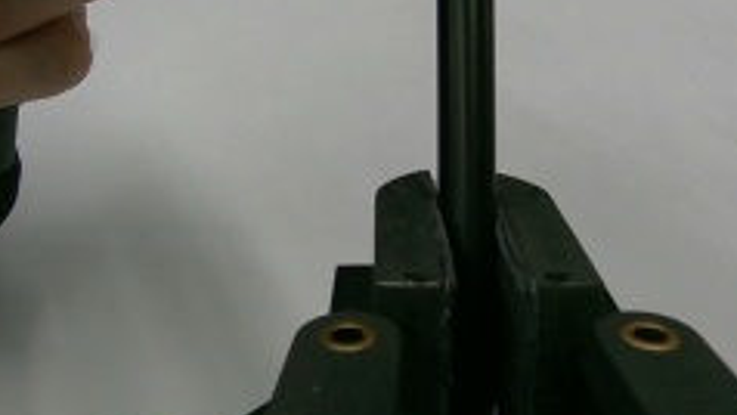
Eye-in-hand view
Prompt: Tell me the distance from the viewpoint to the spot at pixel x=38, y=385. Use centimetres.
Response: About 22.7 centimeters

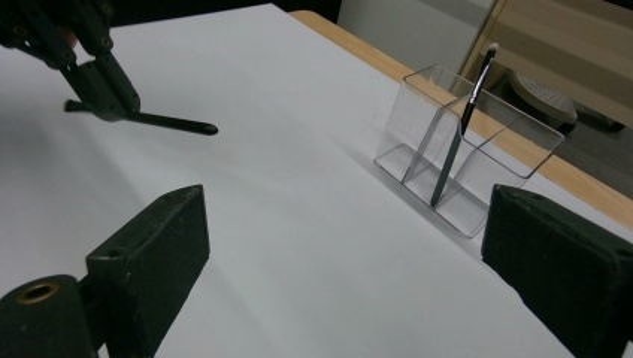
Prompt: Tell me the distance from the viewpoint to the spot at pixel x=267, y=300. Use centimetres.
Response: About 23.6 centimeters

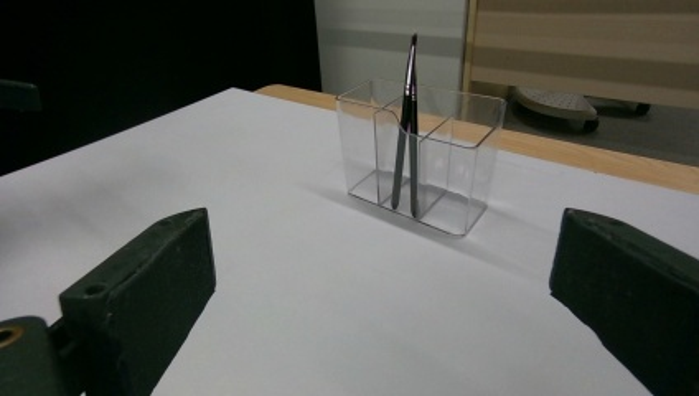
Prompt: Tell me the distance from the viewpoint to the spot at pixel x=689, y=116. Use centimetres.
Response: About 170.9 centimeters

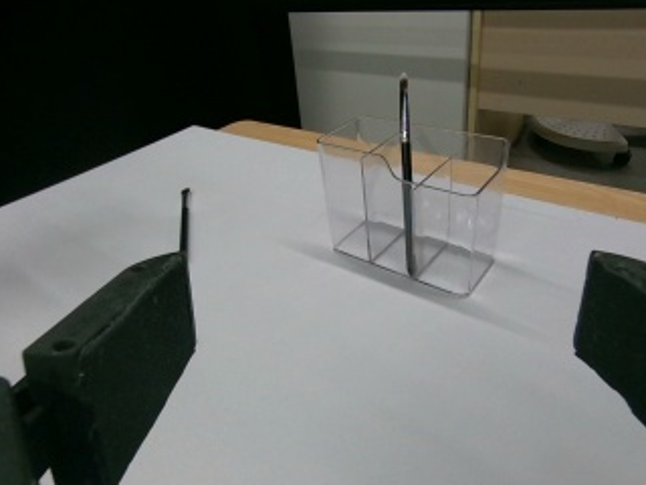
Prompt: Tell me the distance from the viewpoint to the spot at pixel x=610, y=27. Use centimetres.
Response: About 113.3 centimeters

